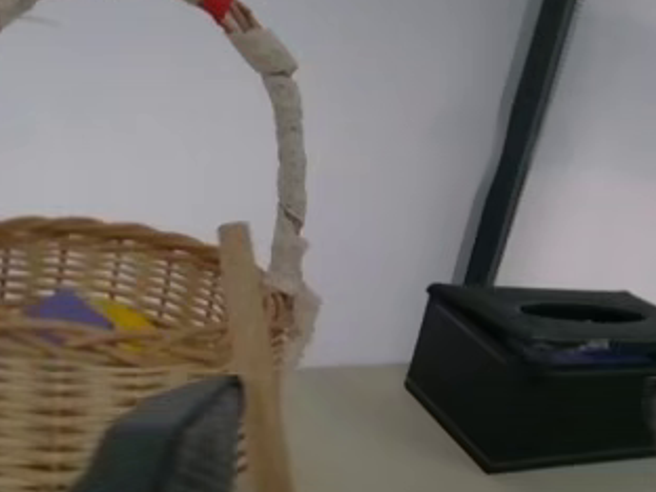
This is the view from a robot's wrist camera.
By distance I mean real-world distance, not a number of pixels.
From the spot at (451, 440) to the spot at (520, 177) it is 40.8 cm.
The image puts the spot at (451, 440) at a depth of 56.7 cm.
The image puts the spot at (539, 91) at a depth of 86.6 cm.
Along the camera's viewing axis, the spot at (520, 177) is 89.7 cm out.
